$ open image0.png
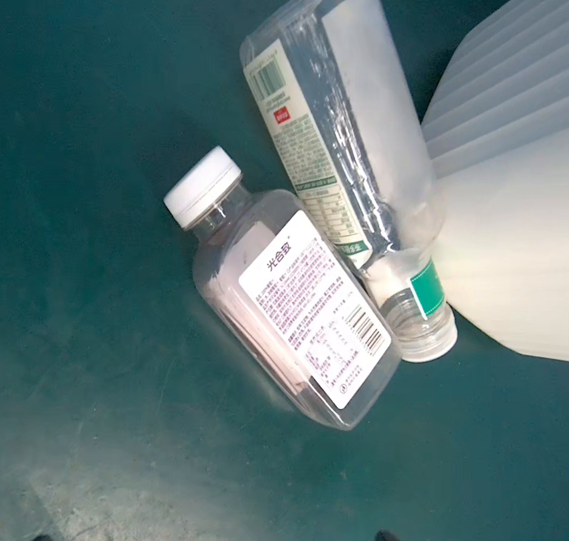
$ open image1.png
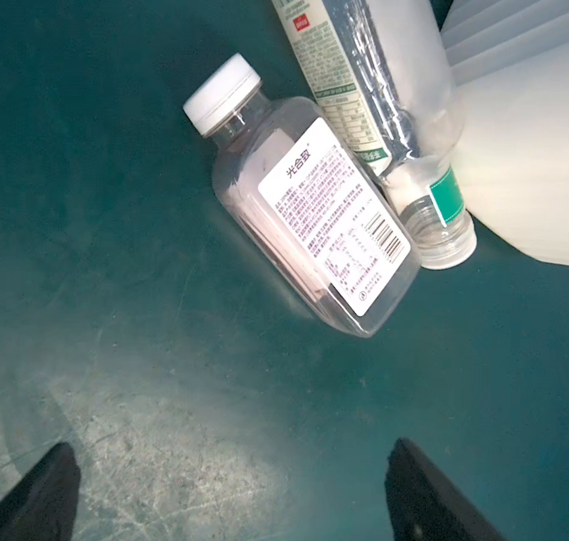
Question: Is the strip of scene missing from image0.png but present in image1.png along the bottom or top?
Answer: bottom

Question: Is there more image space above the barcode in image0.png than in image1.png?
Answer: yes

